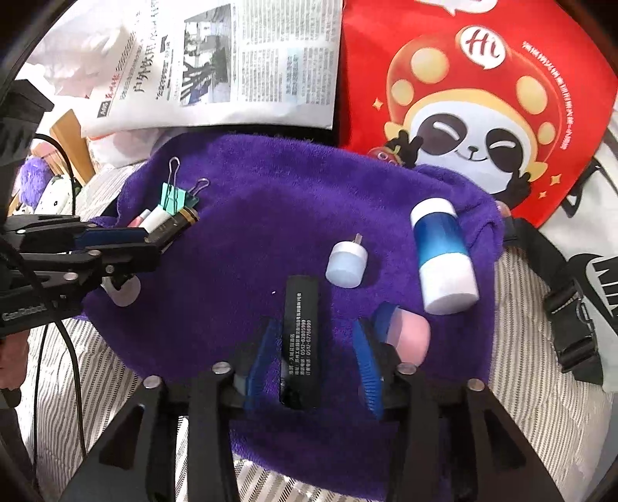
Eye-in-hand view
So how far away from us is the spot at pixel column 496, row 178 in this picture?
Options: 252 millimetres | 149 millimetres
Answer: 149 millimetres
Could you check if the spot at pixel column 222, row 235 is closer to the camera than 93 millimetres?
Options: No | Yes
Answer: No
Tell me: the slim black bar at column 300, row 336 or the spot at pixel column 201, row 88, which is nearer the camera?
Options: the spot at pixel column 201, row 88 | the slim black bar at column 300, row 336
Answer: the slim black bar at column 300, row 336
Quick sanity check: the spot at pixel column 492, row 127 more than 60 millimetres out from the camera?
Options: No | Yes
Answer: Yes
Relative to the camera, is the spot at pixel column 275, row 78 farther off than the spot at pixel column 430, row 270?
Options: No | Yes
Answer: Yes
